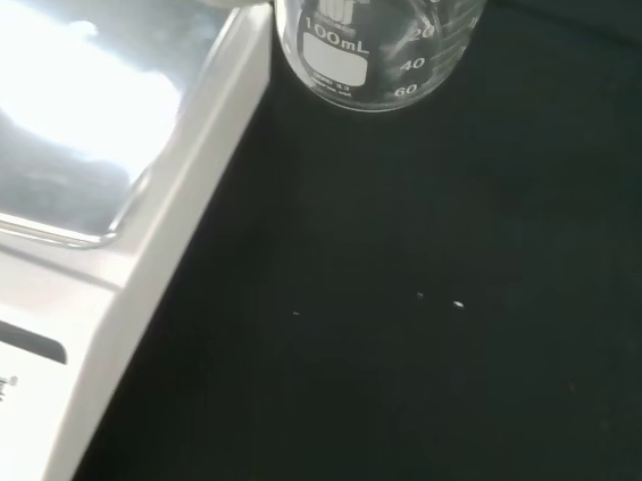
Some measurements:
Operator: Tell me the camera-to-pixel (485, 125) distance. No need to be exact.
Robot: Somewhere near 37 centimeters.
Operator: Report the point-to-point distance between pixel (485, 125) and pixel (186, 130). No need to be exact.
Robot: Just about 18 centimeters.
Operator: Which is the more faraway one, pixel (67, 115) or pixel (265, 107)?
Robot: Pixel (265, 107) is the farther one.
